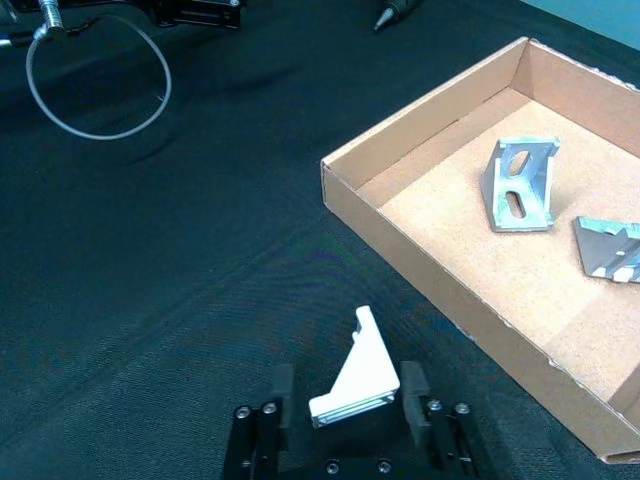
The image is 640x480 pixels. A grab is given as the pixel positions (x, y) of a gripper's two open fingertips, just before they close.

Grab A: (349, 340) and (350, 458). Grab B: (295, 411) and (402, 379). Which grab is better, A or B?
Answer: B

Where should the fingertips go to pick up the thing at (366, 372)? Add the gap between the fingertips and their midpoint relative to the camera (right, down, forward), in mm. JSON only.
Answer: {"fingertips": [[314, 371], [416, 378]], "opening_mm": 50, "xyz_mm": [22, 66, 192]}

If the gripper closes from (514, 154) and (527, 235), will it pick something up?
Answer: Yes

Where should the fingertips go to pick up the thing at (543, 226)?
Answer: [[471, 194], [563, 191]]

